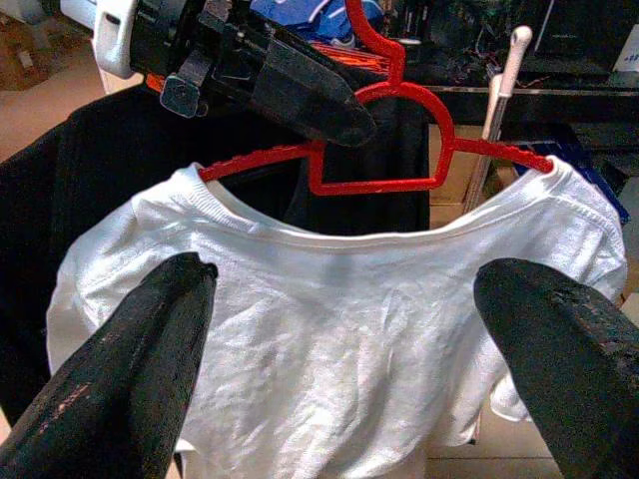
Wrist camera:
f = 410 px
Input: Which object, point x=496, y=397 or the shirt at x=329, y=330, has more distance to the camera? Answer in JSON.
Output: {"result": "point x=496, y=397"}
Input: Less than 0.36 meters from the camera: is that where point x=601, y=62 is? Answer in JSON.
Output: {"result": false}
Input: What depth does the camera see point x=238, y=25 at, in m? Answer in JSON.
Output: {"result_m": 0.153}
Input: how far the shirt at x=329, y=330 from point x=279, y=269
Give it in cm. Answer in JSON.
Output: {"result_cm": 7.3}
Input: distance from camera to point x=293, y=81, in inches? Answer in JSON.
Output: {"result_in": 6.0}
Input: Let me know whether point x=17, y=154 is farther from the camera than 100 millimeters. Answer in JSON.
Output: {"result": true}
